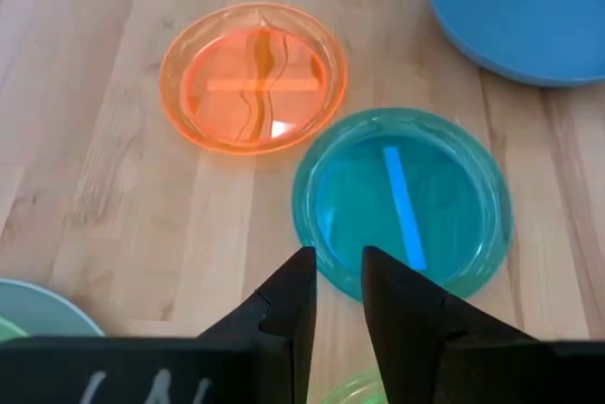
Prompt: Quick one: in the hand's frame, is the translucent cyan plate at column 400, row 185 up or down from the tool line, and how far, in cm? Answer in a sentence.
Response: In gripper coordinates, the vertical correction needed to align with the translucent cyan plate at column 400, row 185 is 2.5cm down.

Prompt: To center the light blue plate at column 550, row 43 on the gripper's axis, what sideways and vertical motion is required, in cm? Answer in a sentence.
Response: Aligning the claw with the light blue plate at column 550, row 43 in the gripper frame takes 20.8cm right and 8.2cm up.

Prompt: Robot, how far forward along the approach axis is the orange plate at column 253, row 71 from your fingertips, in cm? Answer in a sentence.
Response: Along the tool axis, the orange plate at column 253, row 71 sits beyond the tool tip by 24.5cm.

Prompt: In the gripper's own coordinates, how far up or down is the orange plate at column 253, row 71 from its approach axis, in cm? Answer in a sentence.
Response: For the arm to point straight at the orange plate at column 253, row 71, its up/down shift in the gripper frame is 5.8cm up.

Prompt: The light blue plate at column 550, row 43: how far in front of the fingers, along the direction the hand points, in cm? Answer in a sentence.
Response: To be level with the light blue plate at column 550, row 43, the gripper must still advance 25.6cm.

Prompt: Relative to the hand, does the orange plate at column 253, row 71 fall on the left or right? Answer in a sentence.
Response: The orange plate at column 253, row 71 is positioned to the gripper's left.

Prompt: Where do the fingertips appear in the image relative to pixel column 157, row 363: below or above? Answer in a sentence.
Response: The fingertips appear above pixel column 157, row 363 in the image.

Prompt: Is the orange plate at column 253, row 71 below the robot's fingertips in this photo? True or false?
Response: False.

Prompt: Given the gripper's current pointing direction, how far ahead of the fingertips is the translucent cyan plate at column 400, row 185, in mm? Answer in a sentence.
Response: Along the tool axis, the translucent cyan plate at column 400, row 185 sits beyond the tool tip by 171mm.

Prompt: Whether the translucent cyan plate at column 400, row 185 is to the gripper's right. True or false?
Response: True

